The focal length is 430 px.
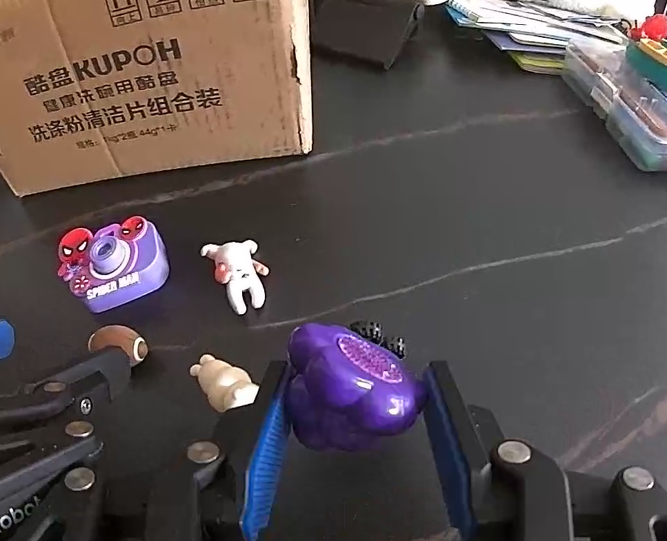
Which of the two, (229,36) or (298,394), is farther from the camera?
(229,36)

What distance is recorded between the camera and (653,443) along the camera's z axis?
143 mm

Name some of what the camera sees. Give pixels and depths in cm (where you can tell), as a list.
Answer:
- small brown football (118,344)
- black wheel (379,335)
- purple grape-shaped toy (353,385): 9.6 cm
- open cardboard box (143,72): 19.6 cm

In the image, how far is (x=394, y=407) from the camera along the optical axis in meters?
0.096

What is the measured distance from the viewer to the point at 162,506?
62 mm

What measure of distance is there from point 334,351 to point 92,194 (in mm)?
240

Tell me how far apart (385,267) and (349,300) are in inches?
1.02

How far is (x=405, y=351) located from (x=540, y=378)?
6.3cm

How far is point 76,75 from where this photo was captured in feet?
0.618

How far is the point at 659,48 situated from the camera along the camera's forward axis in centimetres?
23.3

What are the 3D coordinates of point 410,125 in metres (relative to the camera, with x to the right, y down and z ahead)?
(0.052, -0.101, 0.278)

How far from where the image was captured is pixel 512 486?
67 millimetres

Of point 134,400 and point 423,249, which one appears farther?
point 423,249

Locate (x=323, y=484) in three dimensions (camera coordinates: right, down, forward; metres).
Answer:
(-0.005, 0.084, 0.152)

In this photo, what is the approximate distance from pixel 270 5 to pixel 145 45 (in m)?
0.069

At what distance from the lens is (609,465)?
0.141 metres

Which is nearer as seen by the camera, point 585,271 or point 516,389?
point 516,389

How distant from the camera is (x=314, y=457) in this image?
15.8 centimetres
